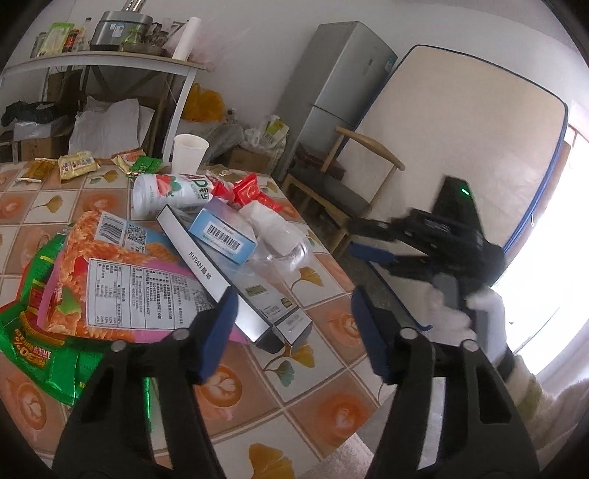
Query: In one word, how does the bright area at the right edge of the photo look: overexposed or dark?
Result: Overexposed
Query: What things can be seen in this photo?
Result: Food wrappers, cartons, a printed bottle, a white cup, a wooden chair, a fridge, a shelf with a metal pot and a black robotic gripper are in view.
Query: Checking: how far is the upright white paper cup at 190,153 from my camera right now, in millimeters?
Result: around 377 millimetres
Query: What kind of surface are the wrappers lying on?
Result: They are lying on a surface with a tile pattern decorated with leaves and coffee cups.
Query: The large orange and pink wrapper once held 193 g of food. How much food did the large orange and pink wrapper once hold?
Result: 193 g of food
